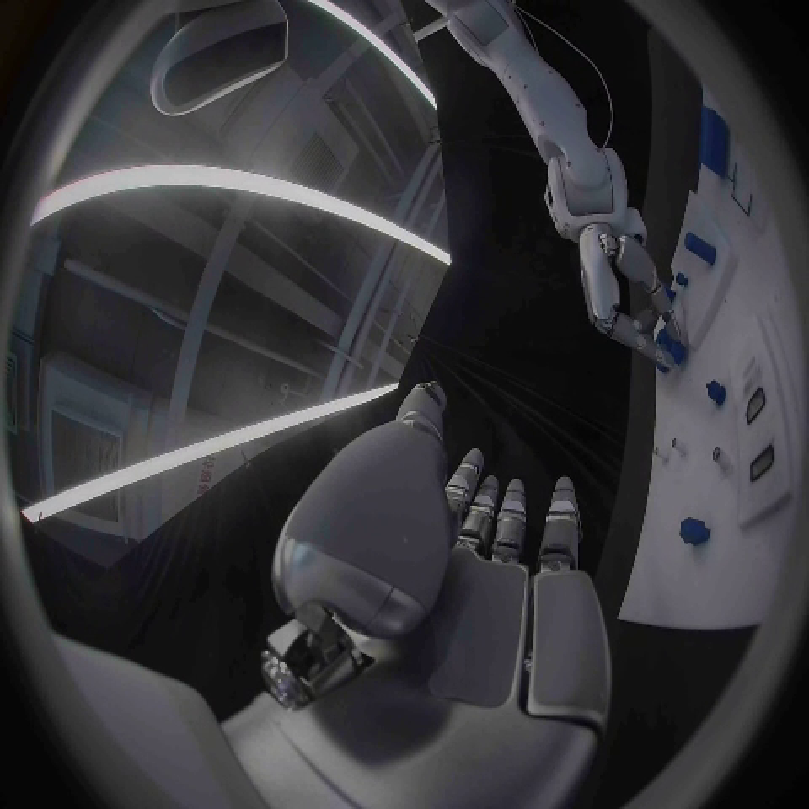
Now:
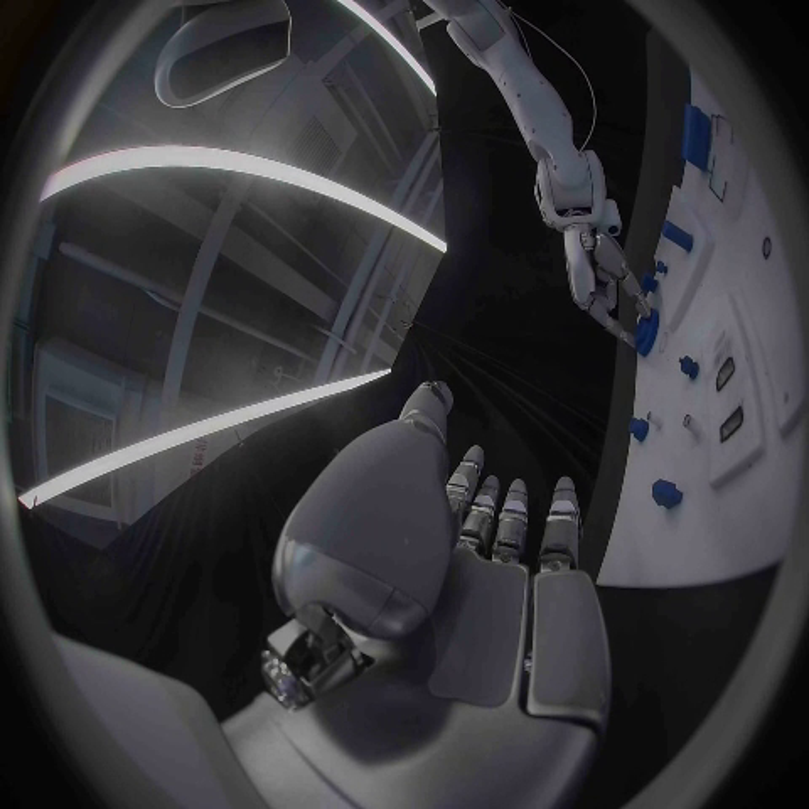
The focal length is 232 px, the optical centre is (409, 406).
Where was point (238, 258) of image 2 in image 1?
[243, 276]
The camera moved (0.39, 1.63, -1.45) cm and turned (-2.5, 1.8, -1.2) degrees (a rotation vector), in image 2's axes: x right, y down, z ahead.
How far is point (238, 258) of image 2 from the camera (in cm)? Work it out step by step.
Match in image 1: (243, 276)
Lens distortion: too large to triangulate
Depth ≈ 157.2 cm
